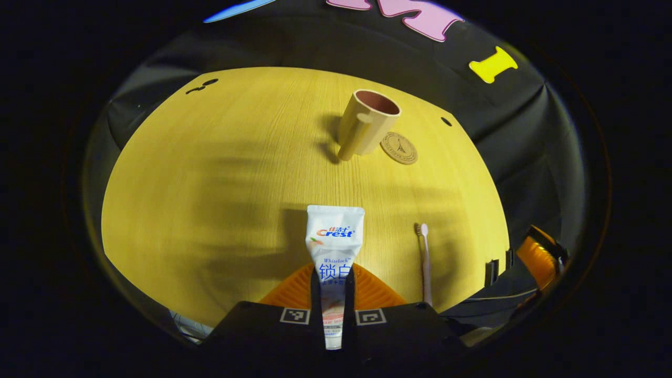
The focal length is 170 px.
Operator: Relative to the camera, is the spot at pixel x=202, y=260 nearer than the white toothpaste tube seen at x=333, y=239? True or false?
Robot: false
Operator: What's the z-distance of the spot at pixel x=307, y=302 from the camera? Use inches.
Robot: 3.1 inches from the camera.
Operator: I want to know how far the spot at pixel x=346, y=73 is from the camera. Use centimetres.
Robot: Around 43.4 centimetres.
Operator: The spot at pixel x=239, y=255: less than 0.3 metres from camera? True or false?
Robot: true
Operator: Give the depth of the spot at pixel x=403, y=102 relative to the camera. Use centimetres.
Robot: That's 44.2 centimetres.
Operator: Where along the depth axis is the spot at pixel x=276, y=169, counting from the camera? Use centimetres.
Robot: That's 23.4 centimetres.
